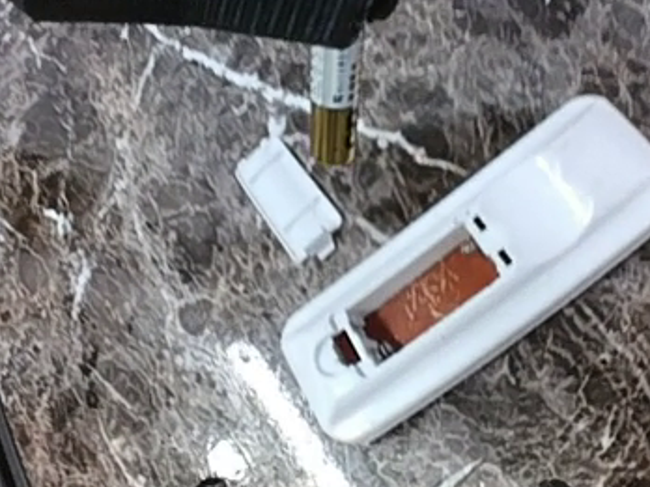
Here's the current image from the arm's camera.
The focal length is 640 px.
Give a pixel on the battery, and its distance along the optical axis in metres. Answer in JSON.
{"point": [335, 103], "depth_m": 0.13}

0.01 meters wide hole, the cover pass or not
Answer in JSON.
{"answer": false}

